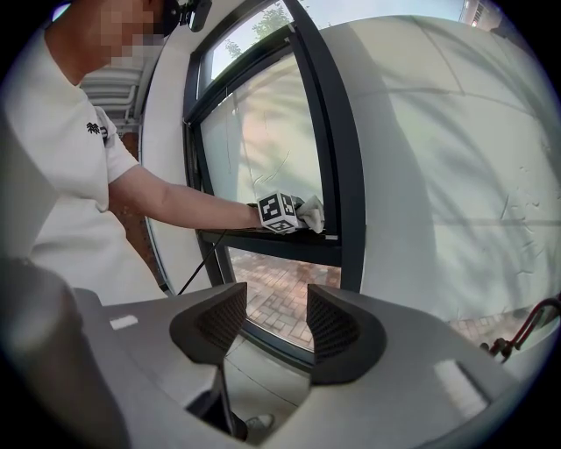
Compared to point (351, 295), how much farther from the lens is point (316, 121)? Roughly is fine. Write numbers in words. Two hundred twenty-one millimetres
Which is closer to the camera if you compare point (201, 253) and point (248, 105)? Point (248, 105)
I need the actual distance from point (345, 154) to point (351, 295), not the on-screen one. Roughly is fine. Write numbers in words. Three hundred seven millimetres
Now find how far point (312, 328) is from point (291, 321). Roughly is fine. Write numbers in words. One thousand two hundred six millimetres
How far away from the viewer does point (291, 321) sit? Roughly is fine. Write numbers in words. Nine hundred eighty-six millimetres
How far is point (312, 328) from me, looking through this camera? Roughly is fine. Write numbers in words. Eighty-three millimetres
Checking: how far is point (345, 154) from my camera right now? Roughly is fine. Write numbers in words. Two hundred seventy-four millimetres
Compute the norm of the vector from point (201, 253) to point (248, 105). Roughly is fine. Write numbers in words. Nine hundred three millimetres
